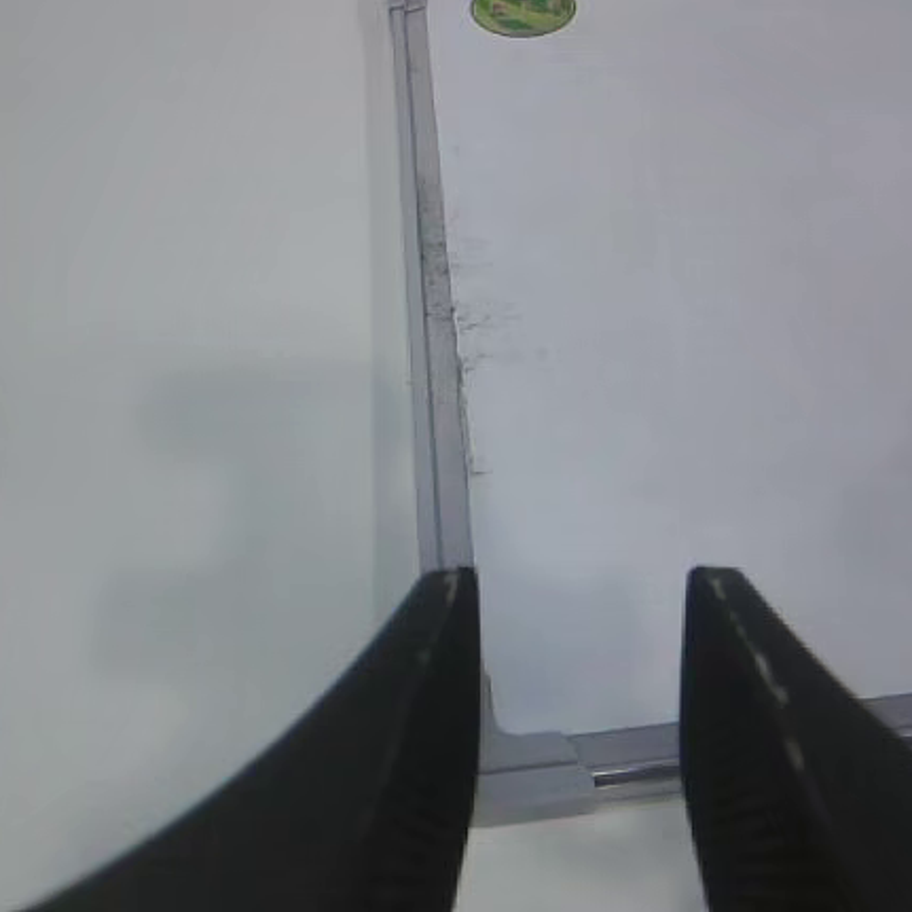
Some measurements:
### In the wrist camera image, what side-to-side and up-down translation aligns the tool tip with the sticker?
Roughly 2.5 cm to the left and 5.8 cm up.

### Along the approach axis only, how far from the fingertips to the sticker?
That'd be 44.2 cm.

